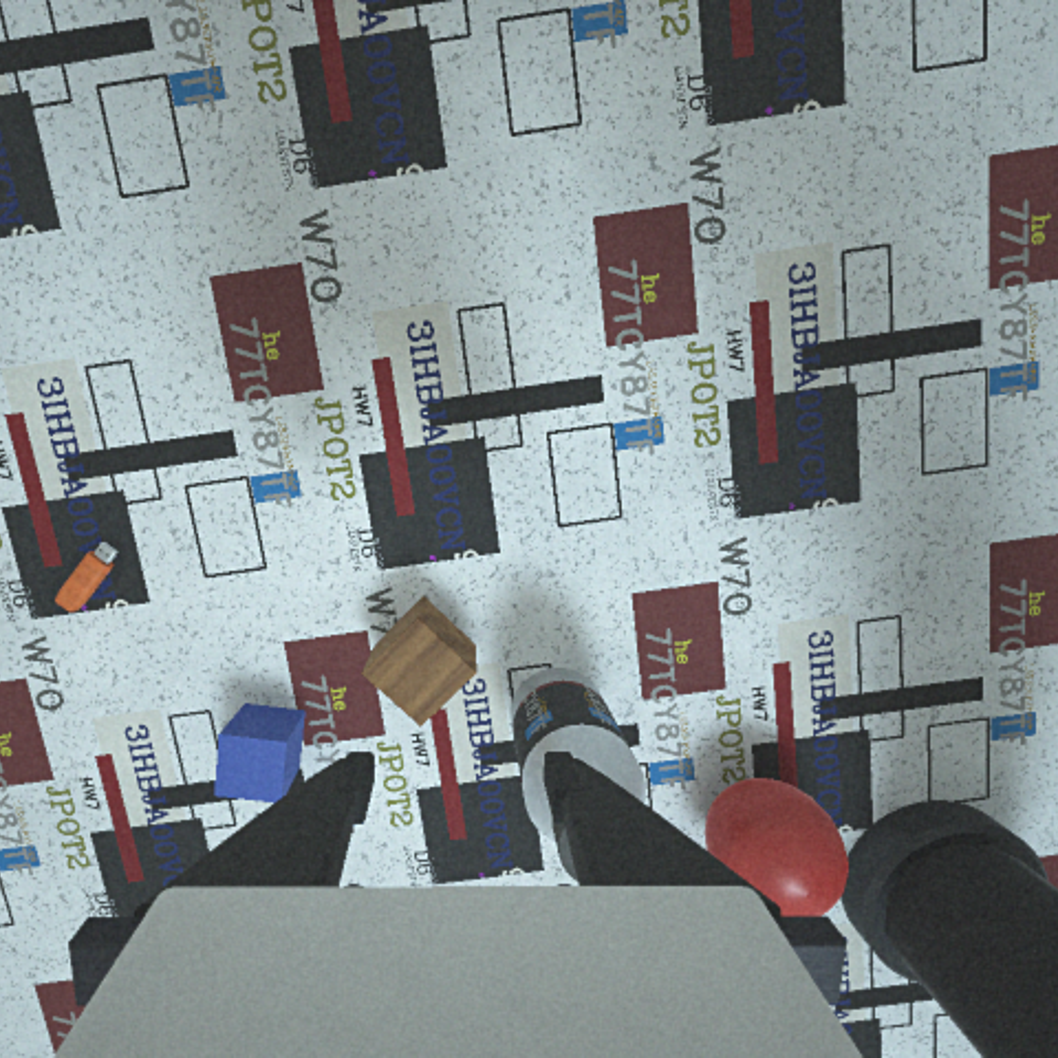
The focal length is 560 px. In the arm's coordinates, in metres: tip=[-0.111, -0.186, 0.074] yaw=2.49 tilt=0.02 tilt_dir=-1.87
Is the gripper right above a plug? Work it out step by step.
Plug: pixel (87, 578)
Where the gripper would land: (461, 623)
Offset right in the picture: about -0.172 m
Offset up in the picture: about 0.023 m
Picture right, in the arm's axes = (cos(yaw), sin(yaw)) = (cos(2.49), sin(2.49)) = (-0.795, 0.606)
Picture up, in the arm's axes = (-sin(yaw), cos(yaw)) = (-0.606, -0.795)
Move = offset right * picture right + offset up * picture up = -0.172 * (-0.795, 0.606) + 0.023 * (-0.606, -0.795) = (0.123, -0.123) m
Target = tip + move = (-0.111, -0.186) + (0.123, -0.123) = (0.012, -0.309) m
Length of the move = sqrt(0.123^2 + (-0.123)^2) = 0.174 m
Lined up (within 0.02 m)? 0.174 >= 0.02, so no
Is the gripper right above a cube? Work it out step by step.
Cube: pixel (422, 662)
Where the gripper would land: (461, 623)
Offset right in the picture: about -0.017 m
Offset up in the picture: about -0.006 m
Picture right, in the arm's axes = (cos(yaw), sin(yaw)) = (cos(2.49), sin(2.49)) = (-0.795, 0.606)
Picture up, in the arm's axes = (-sin(yaw), cos(yaw)) = (-0.606, -0.795)
Move = offset right * picture right + offset up * picture up = -0.017 * (-0.795, 0.606) + (-0.006) * (-0.606, -0.795) = (0.017, -0.006) m
Target = tip + move = (-0.111, -0.186) + (0.017, -0.006) = (-0.094, -0.192) m
Length of the move = sqrt(0.017^2 + (-0.006)^2) = 0.018 m
Lined up (within 0.02 m)? 0.018 < 0.02, so yes
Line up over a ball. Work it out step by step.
Ball: pixel (779, 845)
Where the gripper would land: (461, 623)
Offset right in the picture: about 0.131 m
Offset up in the picture: about -0.080 m
Picture right, in the arm's axes = (cos(yaw), sin(yaw)) = (cos(2.49), sin(2.49)) = (-0.795, 0.606)
Picture up, in the arm's axes = (-sin(yaw), cos(yaw)) = (-0.606, -0.795)
Move = offset right * picture right + offset up * picture up = 0.131 * (-0.795, 0.606) + (-0.080) * (-0.606, -0.795) = (-0.056, 0.143) m
Target = tip + move = (-0.111, -0.186) + (-0.056, 0.143) = (-0.167, -0.043) m
Length of the move = sqrt((-0.056)^2 + 0.143^2) = 0.154 m
Lined up to begin with (within 0.02 m)? 0.154 >= 0.02, so no
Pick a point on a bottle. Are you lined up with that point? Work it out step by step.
Bottle: pixel (574, 726)
Where the gripper would land: (461, 623)
Offset right in the picture: about 0.044 m
Offset up in the picture: about -0.023 m
Picture right, in the arm's axes = (cos(yaw), sin(yaw)) = (cos(2.49), sin(2.49)) = (-0.795, 0.606)
Picture up, in the arm's axes = (-sin(yaw), cos(yaw)) = (-0.606, -0.795)
Move = offset right * picture right + offset up * picture up = 0.044 * (-0.795, 0.606) + (-0.023) * (-0.606, -0.795) = (-0.021, 0.045) m
Target = tip + move = (-0.111, -0.186) + (-0.021, 0.045) = (-0.132, -0.141) m
Length of the move = sqrt((-0.021)^2 + 0.045^2) = 0.050 m
Lined up (within 0.02 m)? 0.050 >= 0.02, so no
